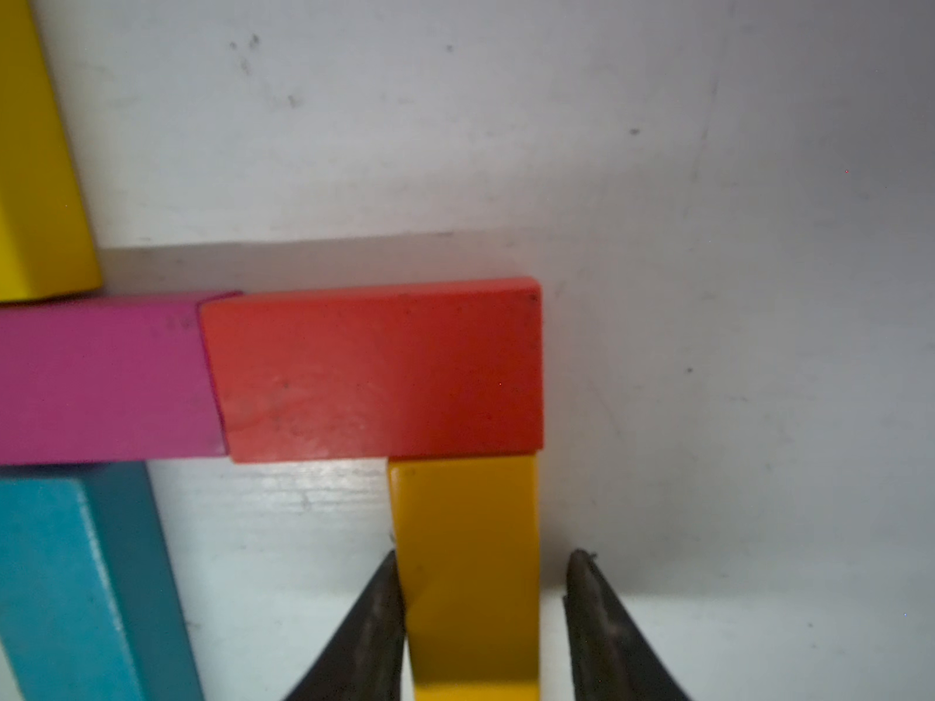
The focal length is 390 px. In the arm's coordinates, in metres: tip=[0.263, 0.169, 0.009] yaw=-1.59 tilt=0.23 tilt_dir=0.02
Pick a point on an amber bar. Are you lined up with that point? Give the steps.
Amber bar: pixel (470, 576)
Spot straight below the gripper: (497, 576)
Offset right in the image ≈ -0.006 m
Offset up in the image ≈ 0.010 m
Image right, in the arm's axes = (cos(yaw), sin(yaw)) = (cos(-1.59), sin(-1.59)) = (-0.019, -1.000)
Image up, in the arm's axes = (-sin(yaw), cos(yaw)) = (1.000, -0.019)
Move = offset right × image right + offset up × image up = -0.006 × (-0.019, -1.000) + 0.010 × (1.000, -0.019) = (0.010, 0.006) m
Target = tip + move = (0.263, 0.169) + (0.010, 0.006) = (0.273, 0.175) m
Length of the move = √(0.010² + 0.006²) = 0.012 m
Lined up (within 0.02 m)? 0.012 < 0.02, so yes
